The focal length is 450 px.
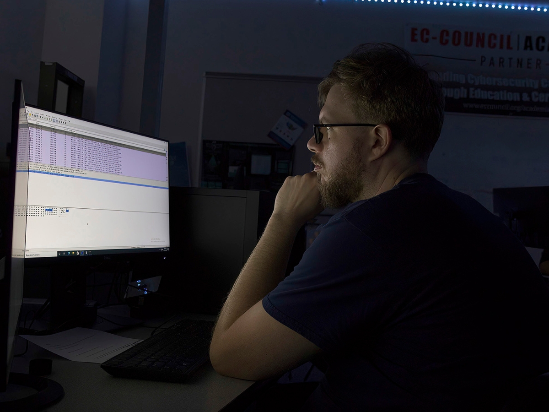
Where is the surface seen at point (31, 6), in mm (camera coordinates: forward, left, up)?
(3283, 1782, 1467)

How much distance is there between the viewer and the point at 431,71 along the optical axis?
106cm

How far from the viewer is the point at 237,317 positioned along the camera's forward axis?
891 millimetres

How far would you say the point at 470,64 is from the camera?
12.6 ft

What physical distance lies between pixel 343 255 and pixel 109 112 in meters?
3.03

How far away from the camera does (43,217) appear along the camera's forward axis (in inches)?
38.2

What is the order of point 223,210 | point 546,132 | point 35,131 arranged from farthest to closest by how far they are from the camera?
1. point 546,132
2. point 223,210
3. point 35,131

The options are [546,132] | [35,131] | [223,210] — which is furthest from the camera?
[546,132]

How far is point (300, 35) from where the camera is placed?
3.83 m

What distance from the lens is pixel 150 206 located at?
1279 mm

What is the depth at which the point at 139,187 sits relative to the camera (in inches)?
49.0

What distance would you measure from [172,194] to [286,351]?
2.81ft

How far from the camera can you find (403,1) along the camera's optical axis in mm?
3855

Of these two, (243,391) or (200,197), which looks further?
(200,197)

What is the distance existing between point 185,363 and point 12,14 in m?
3.31

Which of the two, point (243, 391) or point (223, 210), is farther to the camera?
point (223, 210)

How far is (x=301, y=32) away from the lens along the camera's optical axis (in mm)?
3831

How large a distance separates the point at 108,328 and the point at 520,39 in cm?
404

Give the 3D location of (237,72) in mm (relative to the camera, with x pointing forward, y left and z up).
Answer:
(3824, 316, 1133)

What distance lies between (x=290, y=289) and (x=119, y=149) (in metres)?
0.67

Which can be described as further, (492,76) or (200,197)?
(492,76)

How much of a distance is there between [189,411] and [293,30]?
3.63 metres

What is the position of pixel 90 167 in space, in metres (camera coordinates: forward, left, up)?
(1.10, 0.45, 0.09)
